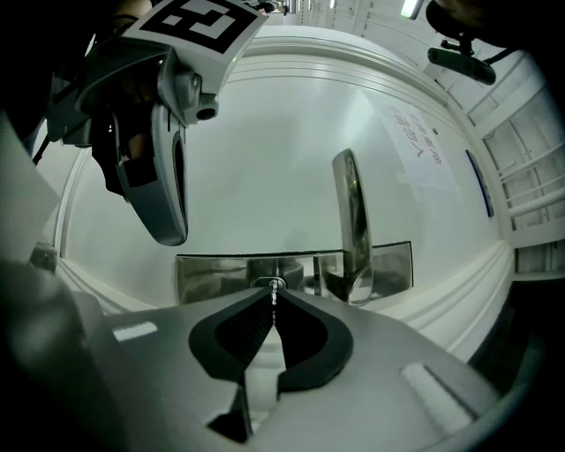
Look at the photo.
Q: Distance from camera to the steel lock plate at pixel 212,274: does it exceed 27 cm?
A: no
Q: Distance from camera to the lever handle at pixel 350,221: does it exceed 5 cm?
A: yes
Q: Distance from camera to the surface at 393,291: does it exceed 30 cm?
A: no
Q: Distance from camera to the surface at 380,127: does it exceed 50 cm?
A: no
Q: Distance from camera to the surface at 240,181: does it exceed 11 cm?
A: yes
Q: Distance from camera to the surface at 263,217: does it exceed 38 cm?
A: no
